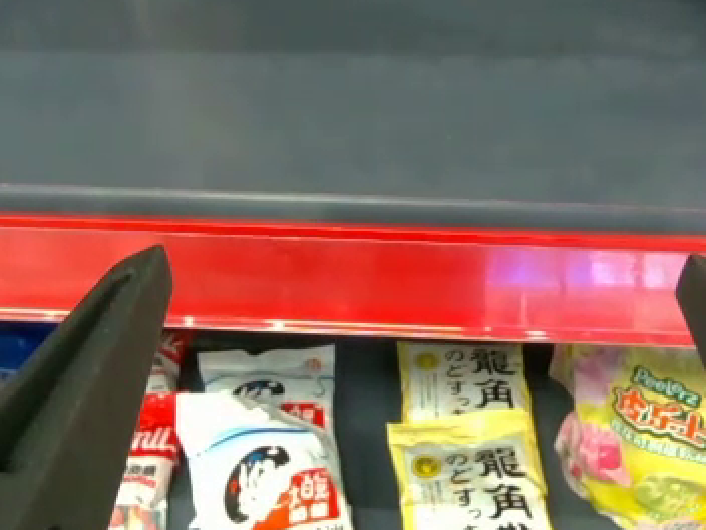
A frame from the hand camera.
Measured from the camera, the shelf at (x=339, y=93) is 248 millimeters away.
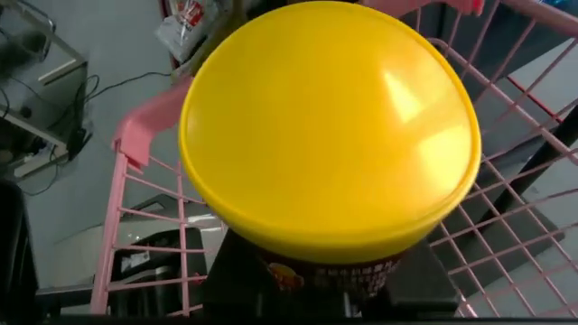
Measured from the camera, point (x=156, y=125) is 259 millimeters away.
